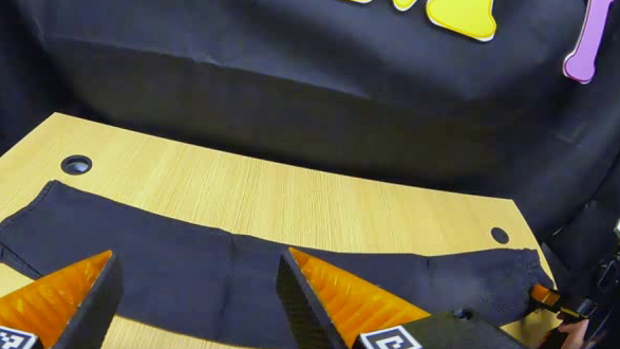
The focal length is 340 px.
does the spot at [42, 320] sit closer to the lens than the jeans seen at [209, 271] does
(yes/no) yes
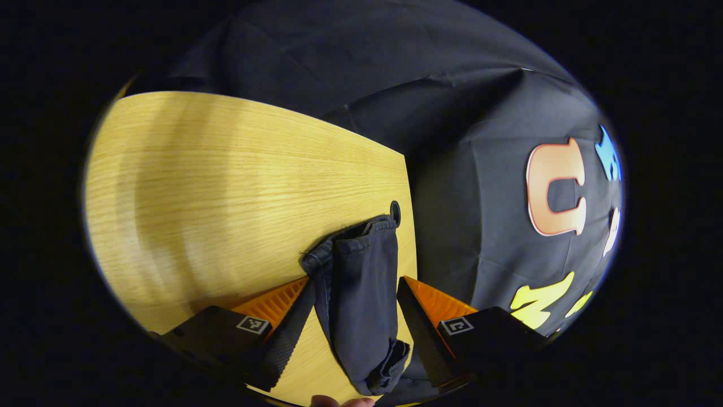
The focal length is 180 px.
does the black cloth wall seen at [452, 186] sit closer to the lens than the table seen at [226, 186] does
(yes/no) no
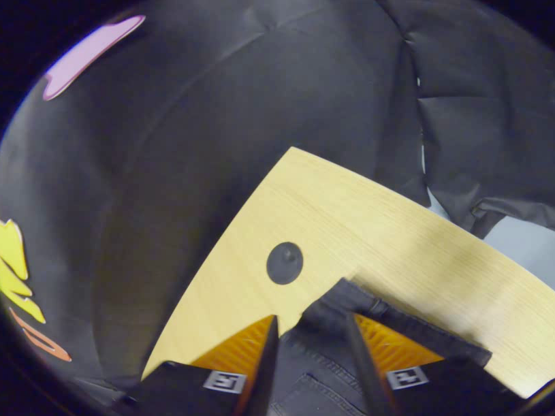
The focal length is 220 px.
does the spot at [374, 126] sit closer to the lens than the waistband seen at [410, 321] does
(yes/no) no
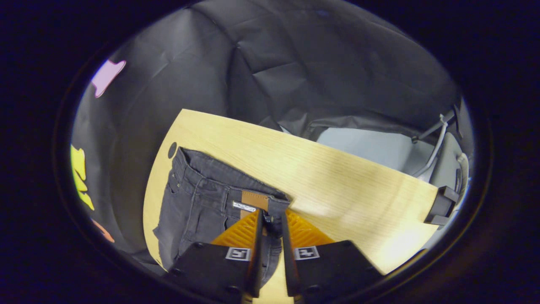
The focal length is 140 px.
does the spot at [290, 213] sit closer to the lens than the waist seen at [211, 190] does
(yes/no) yes
